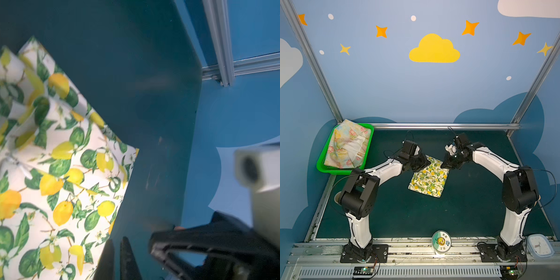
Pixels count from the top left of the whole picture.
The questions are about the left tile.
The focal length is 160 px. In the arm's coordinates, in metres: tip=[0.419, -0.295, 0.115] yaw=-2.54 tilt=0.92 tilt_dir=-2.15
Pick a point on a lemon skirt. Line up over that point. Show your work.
Lemon skirt: at (42, 170)
Going straight down, the gripper lands at: (47, 201)
Gap right in the image ≈ -0.003 m
Gap up in the image ≈ 0.029 m
Image right, in the arm's axes = (cos(yaw), sin(yaw)) = (cos(-2.54), sin(-2.54)) = (-0.824, -0.566)
Image up, in the arm's axes = (-sin(yaw), cos(yaw)) = (0.566, -0.824)
Move = gap right * image right + gap up * image up = -0.003 * (-0.824, -0.566) + 0.029 * (0.566, -0.824) = (0.019, -0.022) m
Target = tip + move = (0.419, -0.295) + (0.019, -0.022) = (0.438, -0.317) m
Length of the move = sqrt(0.019^2 + (-0.022)^2) = 0.029 m
Lined up to begin with (within 0.02 m)? 0.029 >= 0.02, so no
